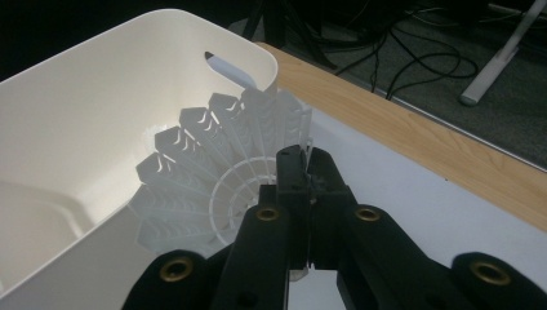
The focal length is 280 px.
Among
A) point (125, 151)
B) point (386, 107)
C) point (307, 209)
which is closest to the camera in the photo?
point (307, 209)

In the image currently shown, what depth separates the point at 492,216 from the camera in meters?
0.289

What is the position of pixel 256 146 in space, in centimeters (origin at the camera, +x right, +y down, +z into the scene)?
(-1.0, -0.5, 17.0)

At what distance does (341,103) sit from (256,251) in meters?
0.397

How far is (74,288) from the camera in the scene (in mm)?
168

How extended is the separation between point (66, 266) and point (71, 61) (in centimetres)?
20.1

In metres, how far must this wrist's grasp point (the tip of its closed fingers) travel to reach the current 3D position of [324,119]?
0.285

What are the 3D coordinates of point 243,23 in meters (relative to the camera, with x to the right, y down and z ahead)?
(-0.162, -0.714, 1.527)

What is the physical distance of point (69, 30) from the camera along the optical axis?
3.313 feet

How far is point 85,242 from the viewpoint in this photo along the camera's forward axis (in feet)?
0.498

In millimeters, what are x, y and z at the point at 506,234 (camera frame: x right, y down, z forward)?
(233, 80, 278)

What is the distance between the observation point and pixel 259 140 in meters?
0.170

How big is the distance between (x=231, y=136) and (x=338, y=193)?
10.4 centimetres

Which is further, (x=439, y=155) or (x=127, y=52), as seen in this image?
(x=439, y=155)

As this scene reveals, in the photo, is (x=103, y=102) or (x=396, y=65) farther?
(x=396, y=65)

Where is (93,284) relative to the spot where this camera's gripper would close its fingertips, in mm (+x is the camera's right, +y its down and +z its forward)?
(-125, 78, 68)

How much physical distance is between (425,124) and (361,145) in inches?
4.48

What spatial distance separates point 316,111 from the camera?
1.297 ft

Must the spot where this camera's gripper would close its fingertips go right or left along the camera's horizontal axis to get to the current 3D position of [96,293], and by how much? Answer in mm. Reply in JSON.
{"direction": "left", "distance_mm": 129}

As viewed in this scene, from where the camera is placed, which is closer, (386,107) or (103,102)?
(103,102)

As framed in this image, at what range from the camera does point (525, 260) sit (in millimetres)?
263

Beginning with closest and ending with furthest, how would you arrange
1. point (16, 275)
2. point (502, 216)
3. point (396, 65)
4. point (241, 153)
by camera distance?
1. point (241, 153)
2. point (16, 275)
3. point (502, 216)
4. point (396, 65)

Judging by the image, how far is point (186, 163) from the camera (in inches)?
6.49

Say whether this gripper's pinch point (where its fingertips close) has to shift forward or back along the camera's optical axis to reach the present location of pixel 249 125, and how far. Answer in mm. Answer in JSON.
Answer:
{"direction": "forward", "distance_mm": 58}

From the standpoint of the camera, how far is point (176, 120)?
0.386 meters

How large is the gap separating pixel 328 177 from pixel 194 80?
30.4cm

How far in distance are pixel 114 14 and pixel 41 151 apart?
3.448ft
